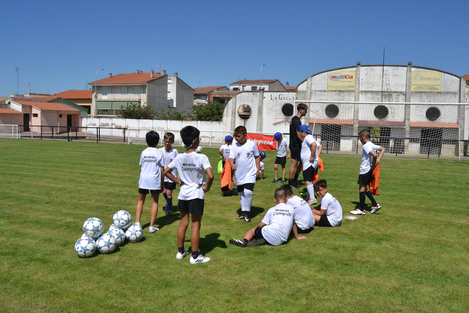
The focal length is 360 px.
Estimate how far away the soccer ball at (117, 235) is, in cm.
557.8
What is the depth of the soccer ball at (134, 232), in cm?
582.0
